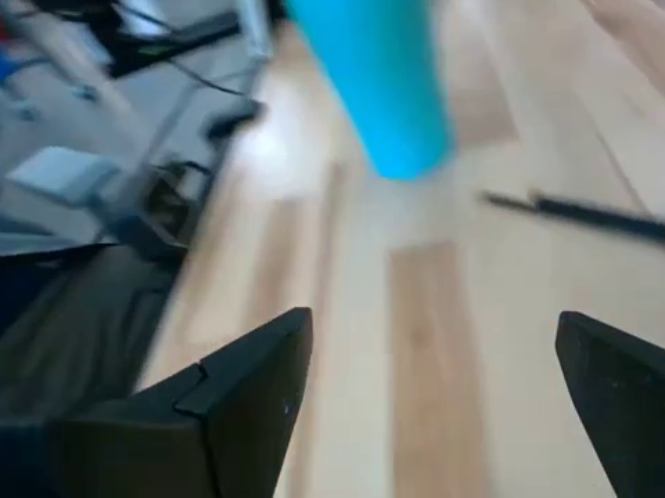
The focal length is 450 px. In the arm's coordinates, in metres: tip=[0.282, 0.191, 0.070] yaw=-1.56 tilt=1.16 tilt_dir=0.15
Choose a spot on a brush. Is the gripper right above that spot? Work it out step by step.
Brush: pixel (631, 220)
Going straight down, the gripper lands at: (494, 453)
Offset right in the picture ≈ 0.082 m
Offset up in the picture ≈ 0.099 m
Picture right, in the arm's axes = (cos(yaw), sin(yaw)) = (cos(-1.56), sin(-1.56)) = (0.011, -1.000)
Picture up, in the arm's axes = (-sin(yaw), cos(yaw)) = (1.000, 0.011)
Move = offset right × picture right + offset up × picture up = 0.082 × (0.011, -1.000) + 0.099 × (1.000, 0.011) = (0.100, -0.081) m
Target = tip + move = (0.282, 0.191) + (0.100, -0.081) = (0.382, 0.110) m
Length of the move = √(0.100² + (-0.081)²) = 0.129 m
Lined up (within 0.02 m)? 0.129 ≥ 0.02, so no
